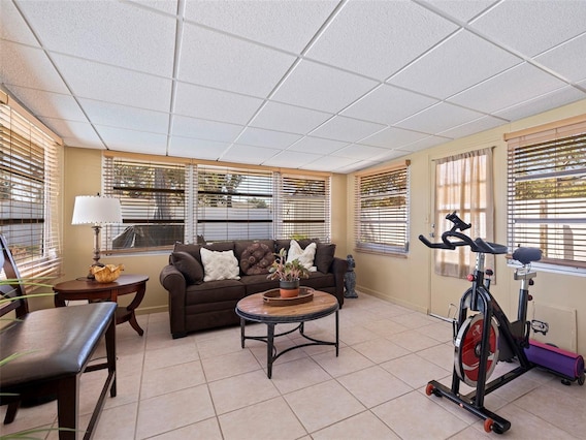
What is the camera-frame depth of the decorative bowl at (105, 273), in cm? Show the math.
Opposite edges: (91, 274), (123, 270)
Real span parallel to the image plane ≈ 33.2 cm
Span in the image = √((123 − 91)² + (274 − 270)²) = 32 px
Focal length ≈ 290 px
Distance from the camera = focal length × real span ÷ span in the image = 290 × 33.2 ÷ 32 = 300.9 cm
